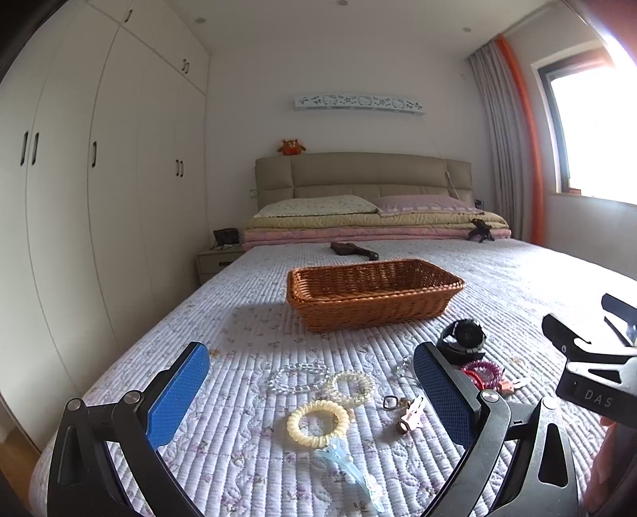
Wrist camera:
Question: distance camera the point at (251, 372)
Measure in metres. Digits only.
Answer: 0.27

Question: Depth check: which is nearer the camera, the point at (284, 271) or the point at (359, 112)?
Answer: point at (284, 271)

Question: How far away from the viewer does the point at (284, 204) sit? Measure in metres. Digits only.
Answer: 1.45

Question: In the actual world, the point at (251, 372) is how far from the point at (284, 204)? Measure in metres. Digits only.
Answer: 1.29

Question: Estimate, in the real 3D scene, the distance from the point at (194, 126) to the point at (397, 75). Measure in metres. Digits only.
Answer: 1.91

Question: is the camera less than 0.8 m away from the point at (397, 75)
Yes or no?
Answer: no

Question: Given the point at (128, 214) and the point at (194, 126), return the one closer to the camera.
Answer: point at (128, 214)

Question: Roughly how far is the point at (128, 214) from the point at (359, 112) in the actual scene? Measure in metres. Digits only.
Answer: 1.92

